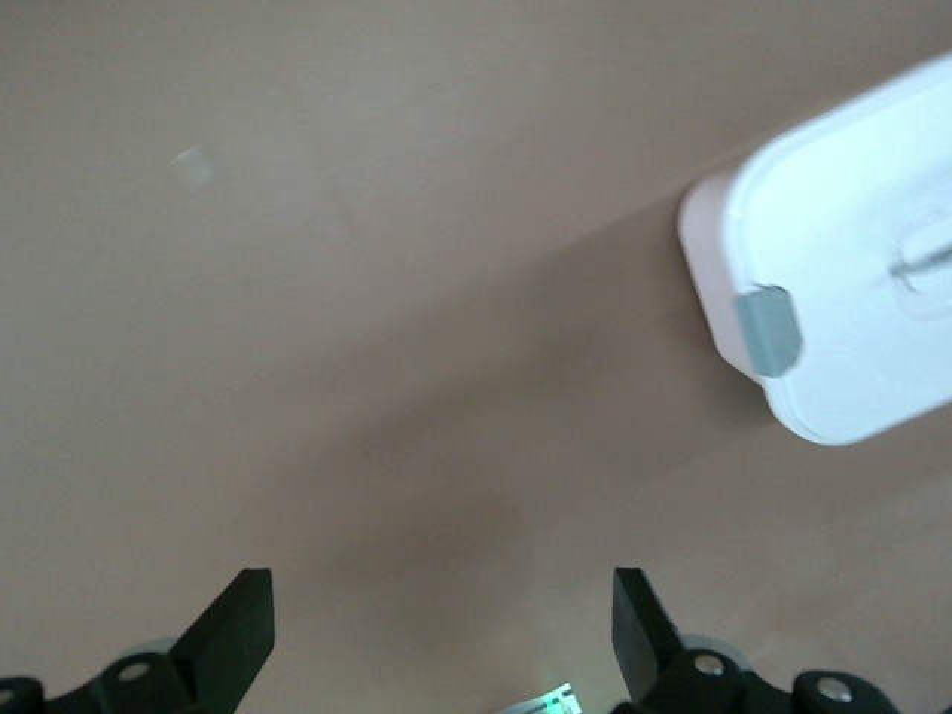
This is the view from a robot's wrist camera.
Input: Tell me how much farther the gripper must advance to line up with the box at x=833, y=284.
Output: 247 millimetres or so.
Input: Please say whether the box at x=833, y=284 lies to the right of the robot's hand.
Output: Yes
